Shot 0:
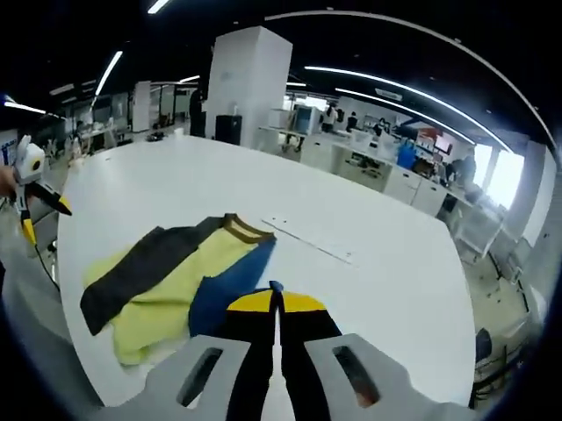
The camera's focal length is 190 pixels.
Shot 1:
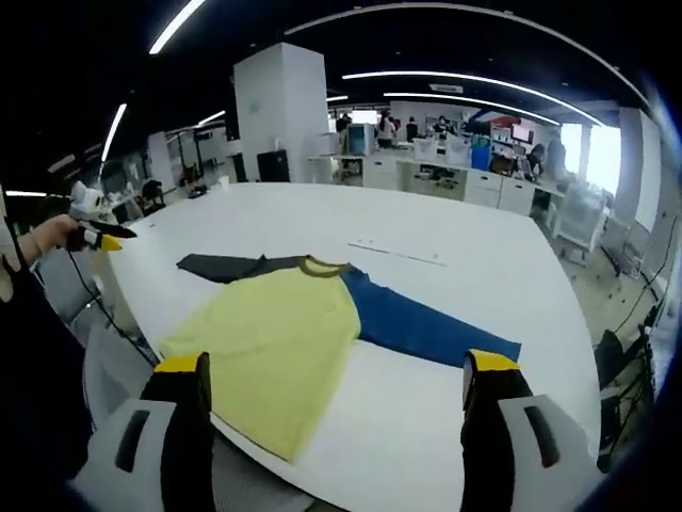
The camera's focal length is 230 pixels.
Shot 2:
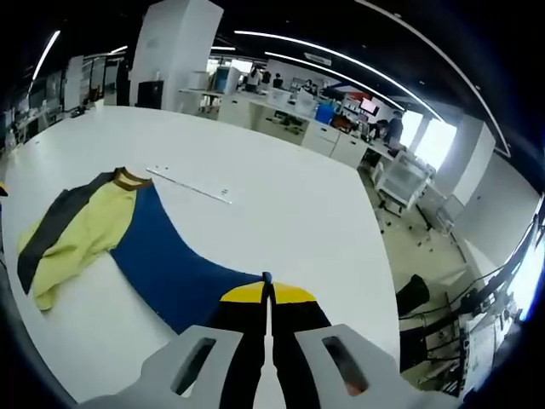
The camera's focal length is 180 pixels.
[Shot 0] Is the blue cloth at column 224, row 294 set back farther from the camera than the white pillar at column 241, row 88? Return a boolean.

false

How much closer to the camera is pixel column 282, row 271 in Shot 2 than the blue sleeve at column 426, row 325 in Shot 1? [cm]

7.1

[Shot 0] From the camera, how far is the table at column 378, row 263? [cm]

41.4

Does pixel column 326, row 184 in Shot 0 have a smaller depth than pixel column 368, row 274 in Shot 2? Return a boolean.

false

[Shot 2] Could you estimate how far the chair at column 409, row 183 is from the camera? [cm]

160.0

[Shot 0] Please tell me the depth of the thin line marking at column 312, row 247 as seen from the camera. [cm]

44.5

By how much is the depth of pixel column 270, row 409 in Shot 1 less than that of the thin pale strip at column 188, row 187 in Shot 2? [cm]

16.0

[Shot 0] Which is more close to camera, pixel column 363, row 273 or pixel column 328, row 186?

pixel column 363, row 273

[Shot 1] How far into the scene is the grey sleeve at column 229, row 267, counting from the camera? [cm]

59.7

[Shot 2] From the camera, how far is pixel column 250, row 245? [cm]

34.2

